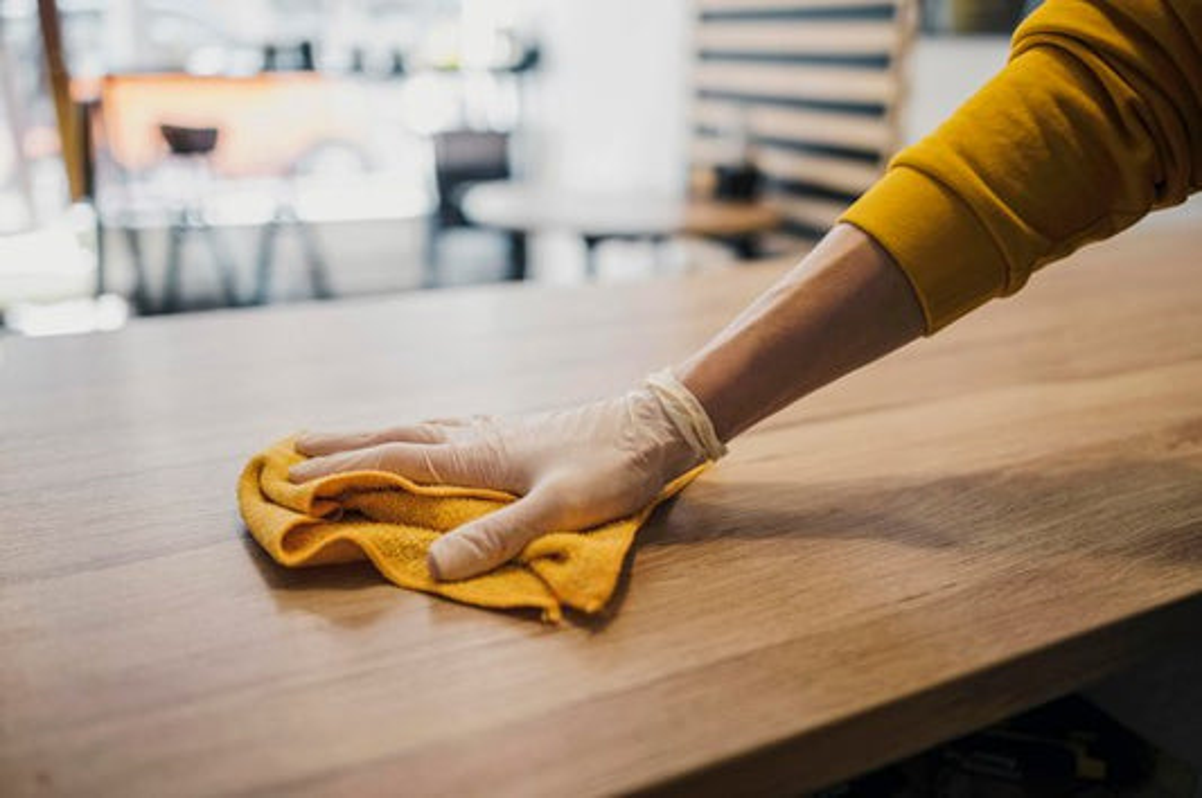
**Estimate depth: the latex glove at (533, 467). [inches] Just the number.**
32

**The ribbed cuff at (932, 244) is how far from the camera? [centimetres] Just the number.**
78

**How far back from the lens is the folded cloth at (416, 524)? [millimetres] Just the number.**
783

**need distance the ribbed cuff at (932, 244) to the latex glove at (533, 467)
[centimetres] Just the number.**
24

